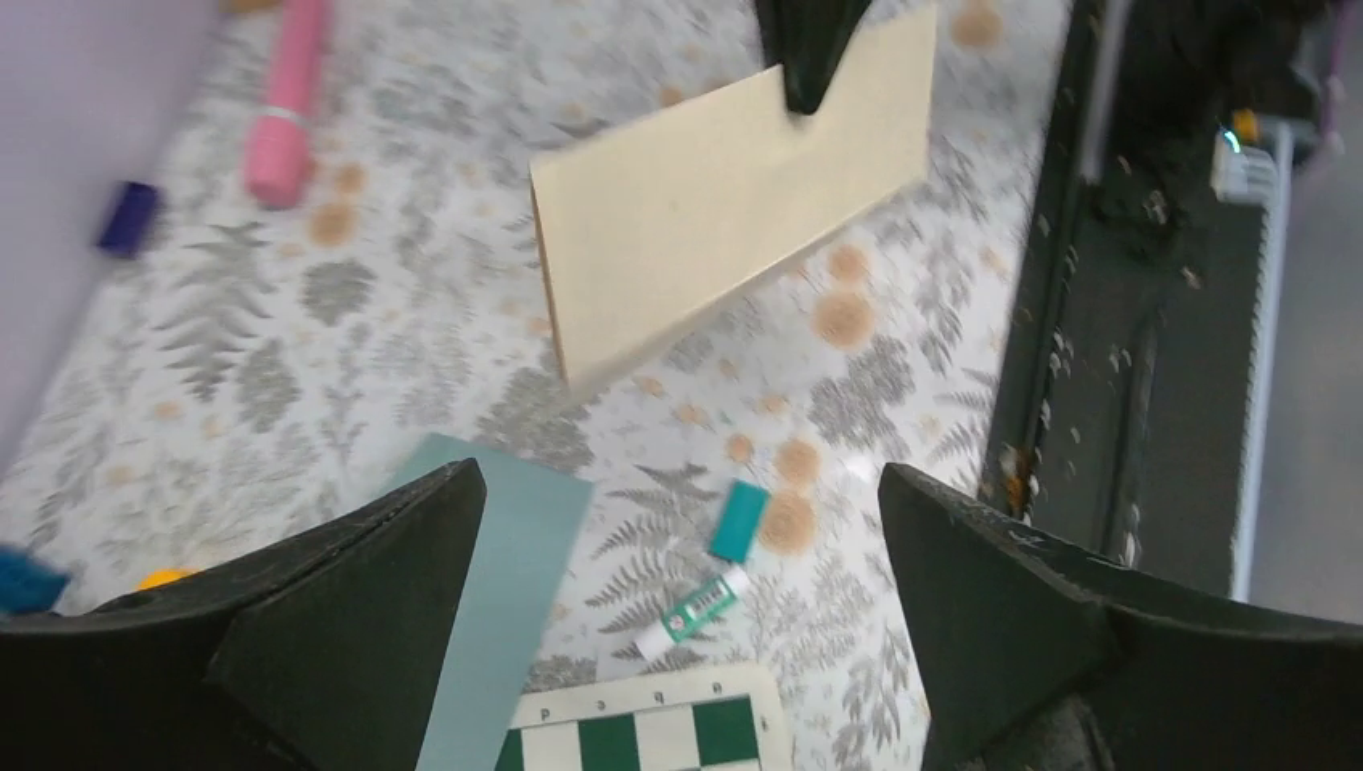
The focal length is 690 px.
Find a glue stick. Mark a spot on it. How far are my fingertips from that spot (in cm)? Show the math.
Where the fingertips would meet: pixel (674, 480), depth: about 14.9 cm
Glue stick: pixel (717, 595), depth: about 43.2 cm
Forward = object depth - fingertip depth = 43.2 - 14.9 = 28.3 cm
Right of the fingertips: about 2.3 cm
Down from the fingertips: about 10.8 cm
Straight-line distance = sqrt(forward^2 + right^2 + down^2) = sqrt(28.3^2 + 2.3^2 + 10.8^2) = 30.4 cm
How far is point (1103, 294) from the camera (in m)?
0.465
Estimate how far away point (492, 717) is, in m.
0.444
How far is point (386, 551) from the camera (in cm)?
10.2
